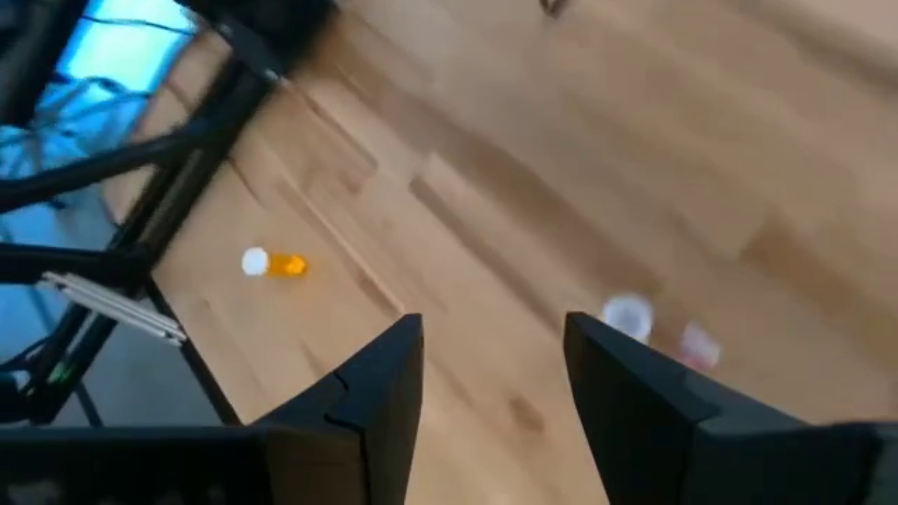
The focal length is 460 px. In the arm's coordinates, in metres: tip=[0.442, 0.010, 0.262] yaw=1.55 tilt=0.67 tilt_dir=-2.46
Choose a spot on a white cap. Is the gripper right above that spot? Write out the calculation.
White cap: at (627, 313)
Going straight down, the gripper lands at: (632, 320)
Error right in the picture ≈ 0.005 m
Error up in the picture ≈ 0.005 m
Picture right, in the arm's axes = (cos(yaw), sin(yaw)) = (cos(1.55), sin(1.55)) = (0.021, 1.000)
Picture up, in the arm's axes = (-sin(yaw), cos(yaw)) = (-1.000, 0.021)
Move = error right × picture right + error up × picture up = 0.005 × (0.021, 1.000) + 0.005 × (-1.000, 0.021) = (-0.005, 0.005) m
New position = tip + move = (0.442, 0.010) + (-0.005, 0.005) = (0.437, 0.015) m
Distance to move = √((-0.005)² + 0.005²) = 0.007 m
Lined up (within 0.02 m)? 0.007 < 0.02, so yes
